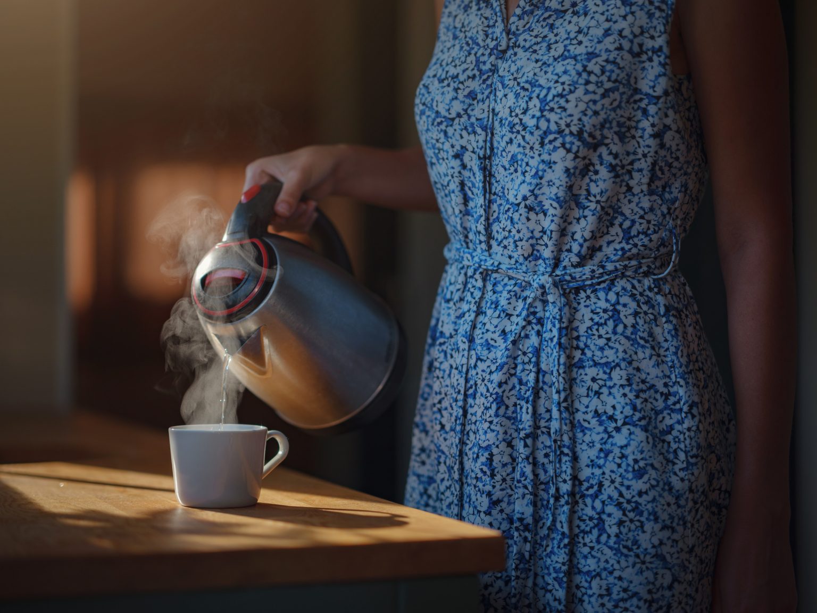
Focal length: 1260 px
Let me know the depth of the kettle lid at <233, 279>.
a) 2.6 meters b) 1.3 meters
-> b)
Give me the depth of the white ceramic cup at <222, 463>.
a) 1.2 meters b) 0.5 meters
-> a)
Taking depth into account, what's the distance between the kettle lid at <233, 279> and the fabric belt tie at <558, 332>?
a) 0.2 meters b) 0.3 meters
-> b)
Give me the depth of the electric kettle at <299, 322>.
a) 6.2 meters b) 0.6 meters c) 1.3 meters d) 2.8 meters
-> c)
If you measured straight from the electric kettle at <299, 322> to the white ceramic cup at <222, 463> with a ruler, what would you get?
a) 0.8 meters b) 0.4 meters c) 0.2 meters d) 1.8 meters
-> c)
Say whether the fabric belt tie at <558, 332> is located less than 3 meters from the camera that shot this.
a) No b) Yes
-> b)
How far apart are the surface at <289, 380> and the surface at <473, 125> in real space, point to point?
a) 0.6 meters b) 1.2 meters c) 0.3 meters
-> c)
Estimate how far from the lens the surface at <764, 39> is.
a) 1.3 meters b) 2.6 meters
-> a)
